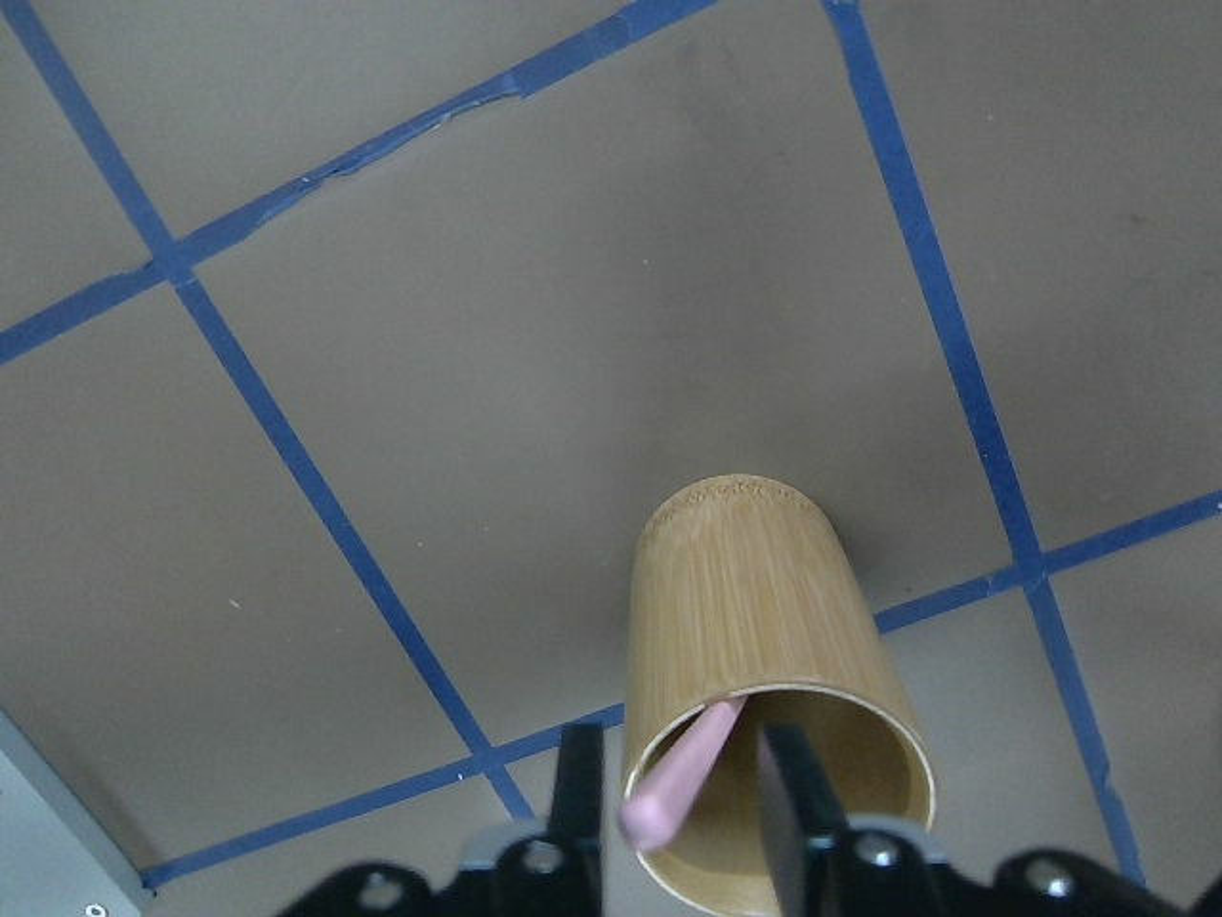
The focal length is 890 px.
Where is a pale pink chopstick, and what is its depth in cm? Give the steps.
Position in the image: (673, 784)
Edges: (663, 756), (703, 783)
Apparent size = √((703 − 663)² + (783 − 756)²) = 48 px
Physical size ≈ 1.0 cm
Distance = focal length × physical size / apparent size = 890 × 1.0 / 48 = 18.5 cm
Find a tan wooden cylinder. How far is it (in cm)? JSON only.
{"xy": [764, 595], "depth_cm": 25.0}
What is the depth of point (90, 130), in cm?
29.5
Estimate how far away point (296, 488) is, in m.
0.34
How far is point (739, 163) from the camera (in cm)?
28.9
